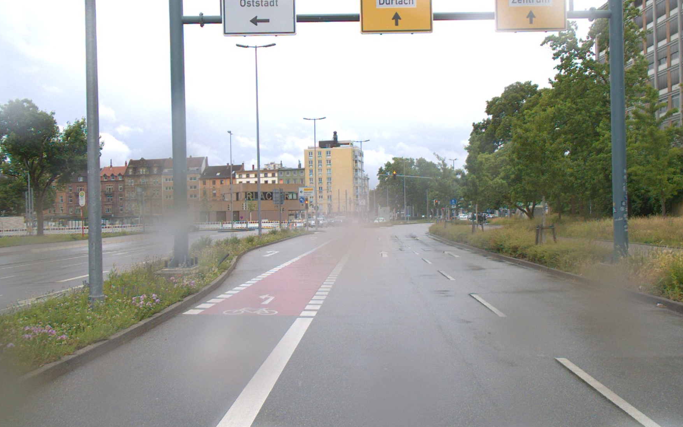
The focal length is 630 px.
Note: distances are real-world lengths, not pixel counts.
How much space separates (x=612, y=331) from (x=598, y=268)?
21.8 feet

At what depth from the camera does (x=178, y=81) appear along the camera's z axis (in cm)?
1490

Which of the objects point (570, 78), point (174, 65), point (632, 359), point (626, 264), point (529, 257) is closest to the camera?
point (632, 359)

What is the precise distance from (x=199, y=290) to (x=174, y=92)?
515cm

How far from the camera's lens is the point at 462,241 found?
37638mm

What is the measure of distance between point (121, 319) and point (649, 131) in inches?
1312

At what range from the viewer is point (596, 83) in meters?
44.8

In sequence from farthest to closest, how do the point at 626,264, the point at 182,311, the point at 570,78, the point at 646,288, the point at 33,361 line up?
the point at 570,78
the point at 626,264
the point at 646,288
the point at 182,311
the point at 33,361

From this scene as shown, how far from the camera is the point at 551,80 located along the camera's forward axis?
4850cm

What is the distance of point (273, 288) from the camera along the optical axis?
13971 mm

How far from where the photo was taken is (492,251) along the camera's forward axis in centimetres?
2708

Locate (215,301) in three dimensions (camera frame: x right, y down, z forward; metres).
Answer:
(-2.36, 1.58, 11.75)

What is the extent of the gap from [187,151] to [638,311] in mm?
10205

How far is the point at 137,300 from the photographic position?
9795 mm

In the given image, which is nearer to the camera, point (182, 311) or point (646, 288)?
point (182, 311)

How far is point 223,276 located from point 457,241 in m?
25.2

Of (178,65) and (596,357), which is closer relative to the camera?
(596,357)

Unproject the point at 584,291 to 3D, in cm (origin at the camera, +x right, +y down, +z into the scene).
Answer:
(510, 155, 1313)

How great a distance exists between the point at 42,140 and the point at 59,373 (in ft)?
164

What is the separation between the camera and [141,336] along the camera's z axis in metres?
8.13

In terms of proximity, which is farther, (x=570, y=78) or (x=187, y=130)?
(x=570, y=78)

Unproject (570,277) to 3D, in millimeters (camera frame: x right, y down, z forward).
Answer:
(5865, 1570, 16032)

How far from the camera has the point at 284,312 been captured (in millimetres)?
10333
